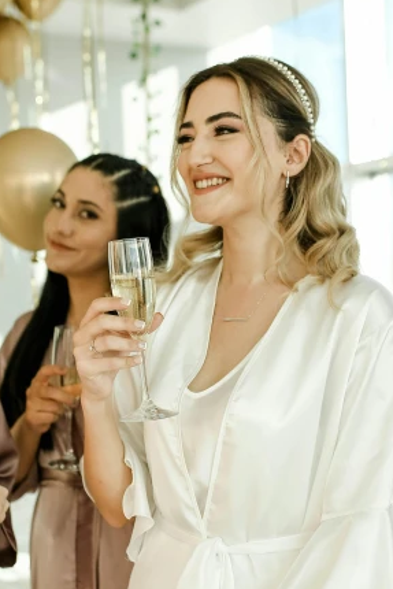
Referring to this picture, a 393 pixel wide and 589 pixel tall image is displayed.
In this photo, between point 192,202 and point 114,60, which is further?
point 114,60

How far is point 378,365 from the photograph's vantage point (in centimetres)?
161

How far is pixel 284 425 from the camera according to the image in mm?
1611

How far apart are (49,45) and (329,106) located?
1.75 meters

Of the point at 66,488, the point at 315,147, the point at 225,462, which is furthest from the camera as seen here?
the point at 66,488

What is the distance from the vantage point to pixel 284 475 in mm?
1618

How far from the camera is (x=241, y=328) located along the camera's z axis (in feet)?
5.96

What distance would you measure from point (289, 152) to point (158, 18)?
162 inches

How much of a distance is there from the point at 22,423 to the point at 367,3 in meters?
4.26

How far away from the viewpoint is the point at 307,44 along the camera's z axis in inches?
252

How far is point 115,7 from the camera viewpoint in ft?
18.6

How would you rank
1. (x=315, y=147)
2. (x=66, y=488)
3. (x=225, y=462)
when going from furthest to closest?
(x=66, y=488) > (x=315, y=147) > (x=225, y=462)

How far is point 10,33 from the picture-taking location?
439 centimetres

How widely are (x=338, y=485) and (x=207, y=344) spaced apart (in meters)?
0.40

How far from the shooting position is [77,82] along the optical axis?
6385 mm

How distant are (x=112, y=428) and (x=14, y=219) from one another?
1465 mm

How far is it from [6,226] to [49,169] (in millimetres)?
241

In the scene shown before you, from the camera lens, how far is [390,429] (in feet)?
5.16

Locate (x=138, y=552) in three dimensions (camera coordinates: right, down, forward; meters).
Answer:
(-0.10, 0.46, 1.81)

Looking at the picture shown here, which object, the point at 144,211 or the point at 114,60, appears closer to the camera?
the point at 144,211

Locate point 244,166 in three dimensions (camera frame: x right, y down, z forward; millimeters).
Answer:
(84, -223, 1791)

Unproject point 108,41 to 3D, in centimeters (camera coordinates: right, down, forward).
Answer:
(-55, -158, 649)
